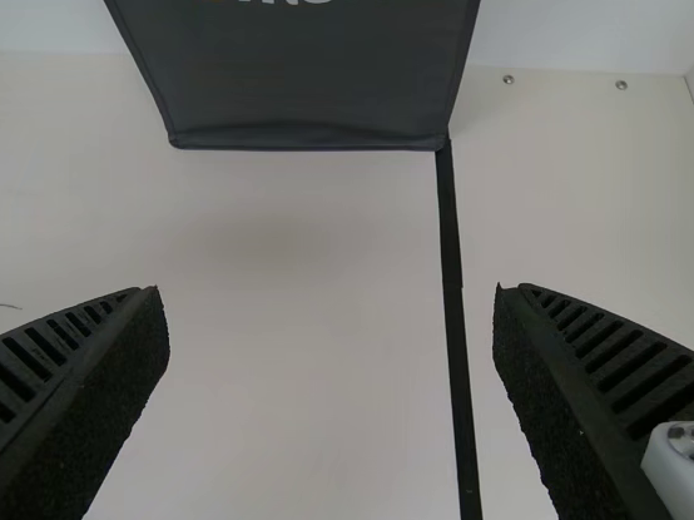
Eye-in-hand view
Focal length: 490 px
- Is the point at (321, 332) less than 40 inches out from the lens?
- Yep
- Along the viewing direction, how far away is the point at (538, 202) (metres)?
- 0.513 metres
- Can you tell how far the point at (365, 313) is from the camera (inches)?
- 17.9 inches
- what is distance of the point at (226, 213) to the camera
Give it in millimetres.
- 501 millimetres
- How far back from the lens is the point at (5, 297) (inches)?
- 18.1 inches
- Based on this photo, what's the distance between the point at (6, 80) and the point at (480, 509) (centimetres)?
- 66.7 centimetres
